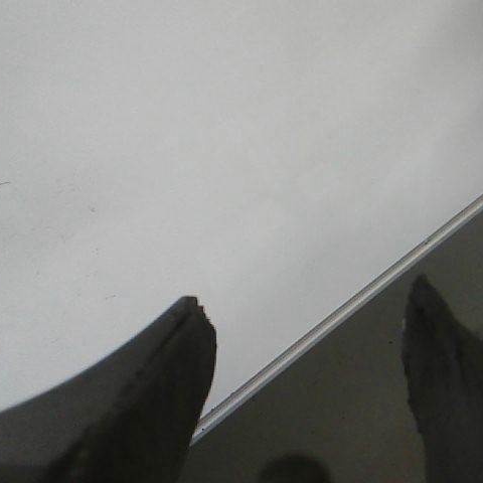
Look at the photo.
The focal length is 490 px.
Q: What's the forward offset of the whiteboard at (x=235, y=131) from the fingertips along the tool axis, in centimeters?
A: 27.1 cm along the approach axis.
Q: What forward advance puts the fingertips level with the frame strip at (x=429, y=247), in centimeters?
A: Roughly 34.6 cm ahead of the tips.
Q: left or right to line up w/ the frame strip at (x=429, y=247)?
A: That's right.
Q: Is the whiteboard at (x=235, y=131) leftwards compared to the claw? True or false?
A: True
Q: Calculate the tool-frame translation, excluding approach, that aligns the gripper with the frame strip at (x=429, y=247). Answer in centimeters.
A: It's 12.4 cm right and 12.2 cm down.
